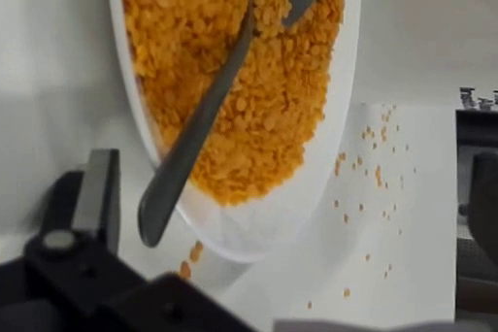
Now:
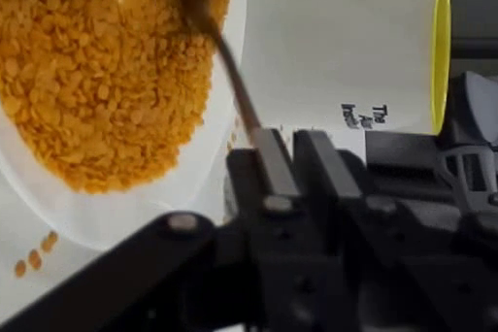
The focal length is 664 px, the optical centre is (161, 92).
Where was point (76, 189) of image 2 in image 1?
[222, 204]
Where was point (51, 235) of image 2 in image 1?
[198, 245]
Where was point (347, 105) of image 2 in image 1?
[465, 88]
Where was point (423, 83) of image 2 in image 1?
out of view
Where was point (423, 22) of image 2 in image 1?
out of view
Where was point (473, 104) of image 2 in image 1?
out of view
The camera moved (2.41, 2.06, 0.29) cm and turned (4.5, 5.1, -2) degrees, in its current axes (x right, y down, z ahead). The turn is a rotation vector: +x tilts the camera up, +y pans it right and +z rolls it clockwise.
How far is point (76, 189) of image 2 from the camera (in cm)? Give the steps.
Same point in image 1: (222, 204)
Lens distortion: small
Corrected for the turn = (222, 204) rotated by (-4.5, -5.1, 2) degrees = (158, 259)
Parallax in x = 158 - 76 = 82 px
Pixels from centre = 158 - 161 = -3 px
Depth = (focal length * move right - pixels from centre * move ahead) / parallax = (664 * 2.41 - (-3) * 0.29) / 82 = (1600.24 - (-0.87)) / 82 = 1601.11 / 82 = 19.5 cm
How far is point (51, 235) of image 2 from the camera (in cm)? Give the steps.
Same point in image 1: (198, 245)
Lens distortion: small
Corrected for the turn = (198, 245) rotated by (-4.5, -5.1, 2) degrees = (133, 301)
Parallax in x = 133 - 51 = 82 px
Pixels from centre = 133 - 161 = -28 px
Depth = (focal length * move right - pixels from centre * move ahead) / parallax = (664 * 2.41 - (-28) * 0.29) / 82 = (1600.24 - (-8.12)) / 82 = 1608.36 / 82 = 19.6 cm
